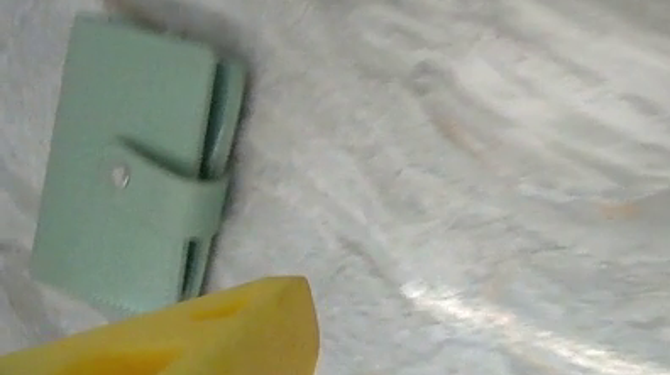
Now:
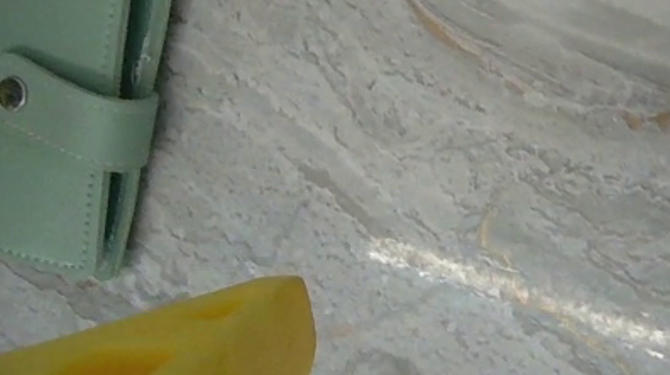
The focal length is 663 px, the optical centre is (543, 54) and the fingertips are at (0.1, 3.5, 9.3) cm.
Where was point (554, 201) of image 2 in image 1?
[541, 274]
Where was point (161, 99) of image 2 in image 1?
[231, 179]
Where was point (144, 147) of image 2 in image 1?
[216, 219]
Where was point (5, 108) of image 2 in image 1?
[112, 187]
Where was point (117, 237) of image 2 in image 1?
[191, 293]
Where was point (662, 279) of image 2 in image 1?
[627, 341]
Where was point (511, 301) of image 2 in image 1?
[507, 355]
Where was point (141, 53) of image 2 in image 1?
[216, 142]
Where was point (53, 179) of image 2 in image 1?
[144, 245]
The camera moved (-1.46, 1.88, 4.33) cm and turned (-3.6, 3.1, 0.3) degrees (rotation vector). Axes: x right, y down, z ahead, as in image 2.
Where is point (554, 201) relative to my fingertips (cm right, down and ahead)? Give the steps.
In image 1: (541, 274)
Lens distortion: small
Without the rotation = (541, 274) rotated by (3.6, -3.1, -0.3) degrees = (506, 229)
Shift in x = 506 - 554 = -48 px
Pixels from centre = 506 - 543 = -37 px
Depth = (focal length × move right - pixels from centre × move ahead) / shift = (663 × (-1.46) - (-37) × 4.33) / (-48) = (-967.98 - (-160.21)) / (-48) = -807.77 / (-48) = 16.8 cm
Right of the camera = (x - centre x) × depth / focal length = (554 - 543) × 16.8 / 663 = 0.3 cm
Down from the camera = (y - centre y) × depth / focal length = (201 - 54) × 16.8 / 663 = 3.7 cm
Offset = (right, down, depth) - fingertips = (0.3, 3.7, 16.8) - (0.1, 3.5, 9.3) = (0.2, 0.2, 7.5) cm
Between the fingers? no
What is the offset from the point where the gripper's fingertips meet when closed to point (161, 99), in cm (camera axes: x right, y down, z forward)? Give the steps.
In image 1: (231, 179)
Lens distortion: small
Without the rotation = (231, 179) rotated by (3.6, -3.1, -0.3) degrees = (190, 141)
Shift in y = 141 - 99 = 42 px
Pixels from centre = 141 - 54 = 87 px
Depth = (focal length × move down - pixels from centre × move ahead) / shift = (663 × 1.88 - 87 × 4.33) / 42 = (1246.44 - 376.71) / 42 = 869.73 / 42 = 20.7 cm
Right of the camera = (x - centre x) × depth / focal length = (161 - 543) × 20.7 / 663 = -11.9 cm
Down from the camera = (y - centre y) × depth / focal length = (99 - 54) × 20.7 / 663 = 1.4 cm
Offset = (right, down, depth) - fingertips = (-11.9, 1.4, 20.7) - (0.1, 3.5, 9.3) = (-12.0, -2.1, 11.4) cm
Between the fingers? no
